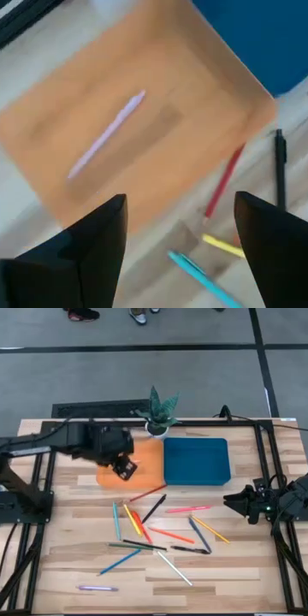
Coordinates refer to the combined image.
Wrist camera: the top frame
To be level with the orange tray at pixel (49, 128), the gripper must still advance 24.6 centimetres.
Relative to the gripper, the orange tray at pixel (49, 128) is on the left.
